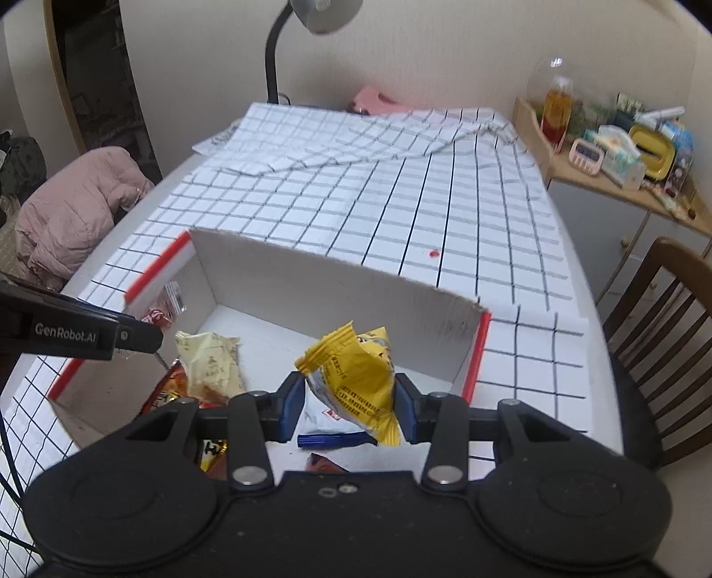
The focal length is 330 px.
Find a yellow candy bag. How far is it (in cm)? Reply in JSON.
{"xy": [347, 370], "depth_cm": 12.7}
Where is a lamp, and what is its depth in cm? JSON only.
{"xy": [320, 18], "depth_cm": 45.8}
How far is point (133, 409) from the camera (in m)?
0.262
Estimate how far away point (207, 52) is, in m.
0.731
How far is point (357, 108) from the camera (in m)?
0.752
